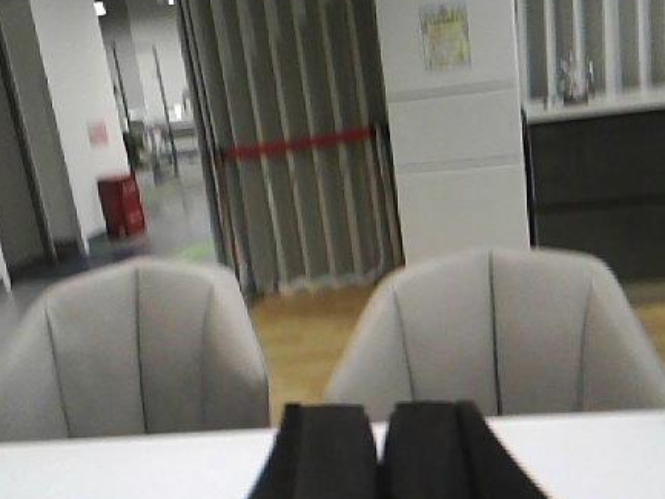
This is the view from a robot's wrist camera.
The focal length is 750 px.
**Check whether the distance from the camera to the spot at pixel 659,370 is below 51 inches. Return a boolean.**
True

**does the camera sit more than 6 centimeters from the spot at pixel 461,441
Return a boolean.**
True

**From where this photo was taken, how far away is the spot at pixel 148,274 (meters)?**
About 1.373 meters.

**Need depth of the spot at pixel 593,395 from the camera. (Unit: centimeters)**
About 102.9 centimeters.

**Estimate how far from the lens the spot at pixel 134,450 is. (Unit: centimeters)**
About 101.6 centimeters.

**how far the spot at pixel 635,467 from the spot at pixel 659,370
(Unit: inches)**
About 8.2 inches.

